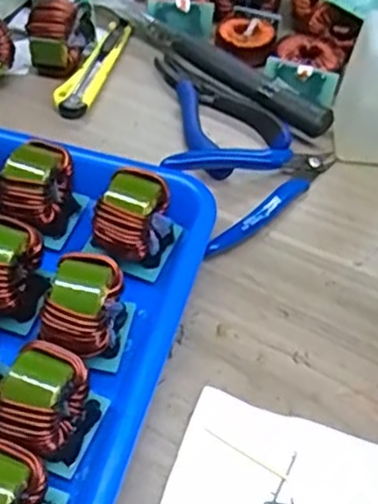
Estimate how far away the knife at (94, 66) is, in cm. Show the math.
Edges: (132, 28), (60, 115)
Physical span across the view ≈ 8.3 cm
Span in the image = √((132 − 60)² + (115 − 28)²) = 113 px
Focal length ≈ 680 px
Distance from the camera = focal length × physical span ÷ span in the image = 680 × 8.3 ÷ 113 = 49.9 cm
